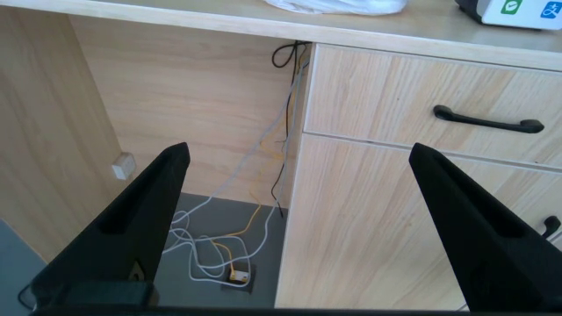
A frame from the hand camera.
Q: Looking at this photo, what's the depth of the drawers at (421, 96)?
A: approx. 36.1 centimetres
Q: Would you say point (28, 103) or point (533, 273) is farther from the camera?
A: point (28, 103)
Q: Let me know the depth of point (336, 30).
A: approx. 31.9 centimetres
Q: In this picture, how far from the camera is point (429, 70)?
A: approx. 33.8 centimetres
